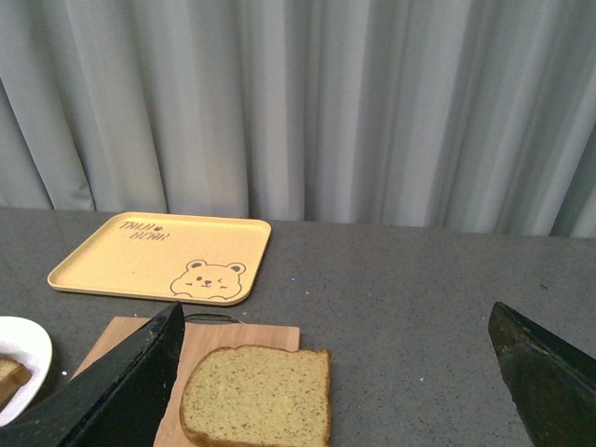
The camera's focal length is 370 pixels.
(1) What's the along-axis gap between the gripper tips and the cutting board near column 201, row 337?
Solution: Approximately 0.245 m.
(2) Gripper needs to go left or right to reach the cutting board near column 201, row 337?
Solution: Left.
